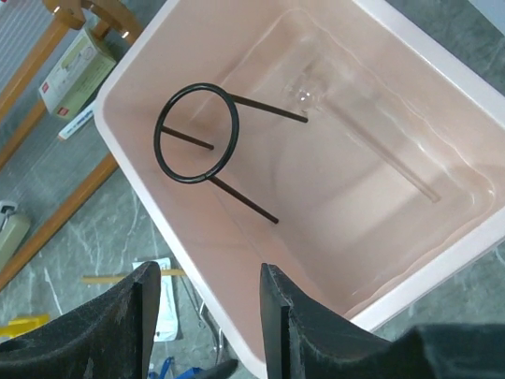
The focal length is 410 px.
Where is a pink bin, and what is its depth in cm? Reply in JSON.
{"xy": [414, 173], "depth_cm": 35.5}
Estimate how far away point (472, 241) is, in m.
0.21
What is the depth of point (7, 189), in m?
0.67
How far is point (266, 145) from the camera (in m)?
0.43
